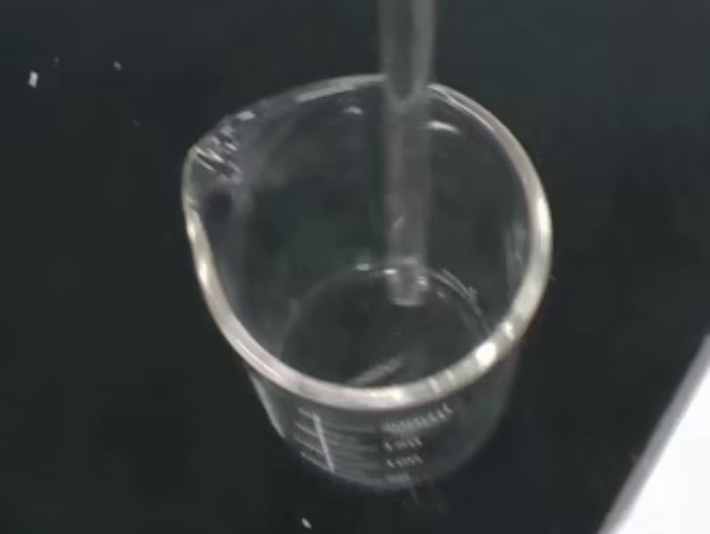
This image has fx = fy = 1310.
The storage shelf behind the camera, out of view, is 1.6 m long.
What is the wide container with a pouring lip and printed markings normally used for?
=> It is normally used for holding, mixing and roughly measuring liquids.
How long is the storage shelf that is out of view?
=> 1.6 m
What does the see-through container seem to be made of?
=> Clear glass
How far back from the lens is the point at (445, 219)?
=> 0.308 meters
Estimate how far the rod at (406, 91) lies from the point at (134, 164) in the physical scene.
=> 0.128 meters
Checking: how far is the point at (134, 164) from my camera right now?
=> 0.362 meters
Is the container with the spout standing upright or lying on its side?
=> It is standing upright.
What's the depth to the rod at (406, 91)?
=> 0.257 meters
